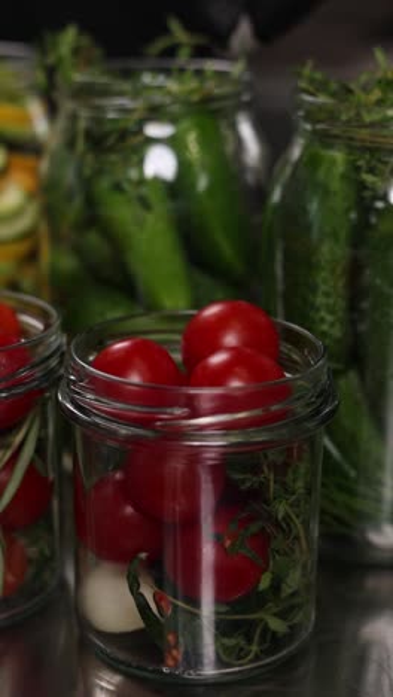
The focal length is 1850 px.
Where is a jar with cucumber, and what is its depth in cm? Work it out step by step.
Location: (152, 189)
Opposite edges: (125, 312), (182, 61)
Apparent span = sqrt((182 - 125)**2 + (312 - 61)**2) = 257 px
Physical span ~ 10.8 cm
Distance = focal length * physical span / apparent span = 1850 * 10.8 / 257 = 77.7 cm
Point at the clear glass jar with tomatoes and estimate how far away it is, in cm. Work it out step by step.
Location: (197, 489)
Opposite edges: (194, 679), (200, 310)
Apparent span = sqrt((200 - 194)**2 + (679 - 310)**2) = 369 px
Physical span ~ 12.8 cm
Distance = focal length * physical span / apparent span = 1850 * 12.8 / 369 = 64.2 cm
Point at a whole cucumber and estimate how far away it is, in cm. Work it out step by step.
Location: (319, 246)
Opposite edges: (313, 142), (337, 368)
Apparent span = sqrt((337 - 313)**2 + (368 - 142)**2) = 227 px
Physical span ~ 8.7 cm
Distance = focal length * physical span / apparent span = 1850 * 8.7 / 227 = 70.9 cm
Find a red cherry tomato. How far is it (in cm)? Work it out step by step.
Location: (216, 556)
Opposite edges: (165, 568), (268, 544)
Apparent span = sqrt((268 - 165)**2 + (568 - 544)**2) = 106 px
Physical span ~ 3.6 cm
Distance = focal length * physical span / apparent span = 1850 * 3.6 / 106 = 62.8 cm
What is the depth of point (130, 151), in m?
0.774
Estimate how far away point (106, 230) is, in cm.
78.0
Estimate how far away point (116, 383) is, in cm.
63.3
